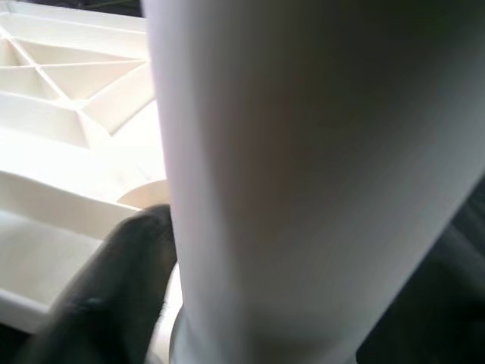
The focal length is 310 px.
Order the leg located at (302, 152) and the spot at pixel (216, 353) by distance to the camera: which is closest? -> leg located at (302, 152)
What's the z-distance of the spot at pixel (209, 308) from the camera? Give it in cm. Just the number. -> 6.1
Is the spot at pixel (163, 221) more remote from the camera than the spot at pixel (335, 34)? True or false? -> True
